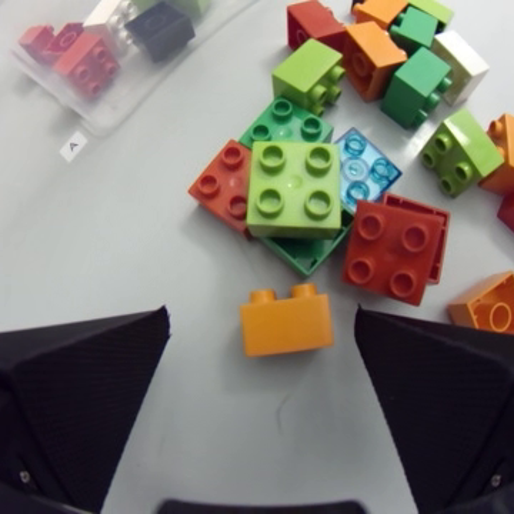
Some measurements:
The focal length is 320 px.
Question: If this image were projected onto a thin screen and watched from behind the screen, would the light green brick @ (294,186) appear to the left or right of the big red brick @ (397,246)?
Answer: Right.

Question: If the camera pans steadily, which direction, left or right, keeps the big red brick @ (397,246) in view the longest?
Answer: Right.

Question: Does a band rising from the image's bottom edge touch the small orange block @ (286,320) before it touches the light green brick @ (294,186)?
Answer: Yes.

